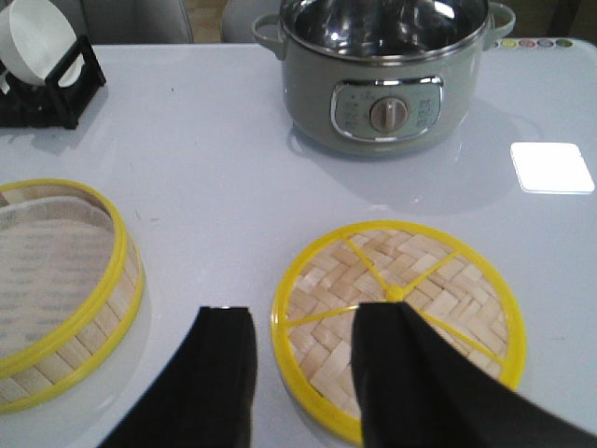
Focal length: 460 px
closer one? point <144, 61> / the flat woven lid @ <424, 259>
The flat woven lid @ <424, 259>
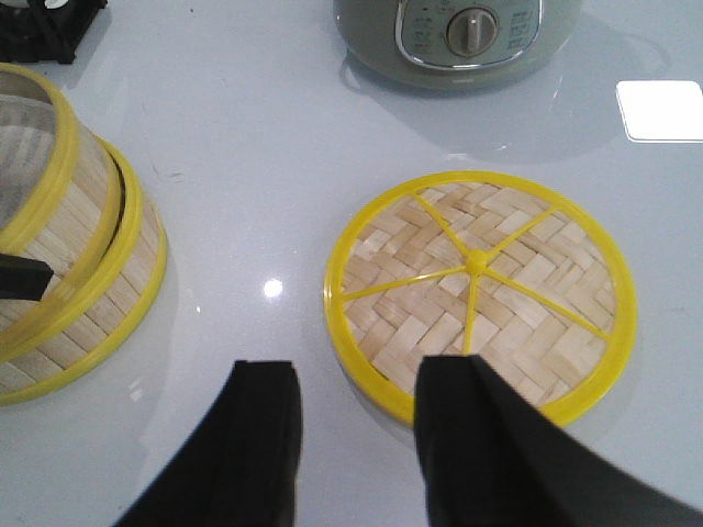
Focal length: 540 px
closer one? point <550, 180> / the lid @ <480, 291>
The lid @ <480, 291>
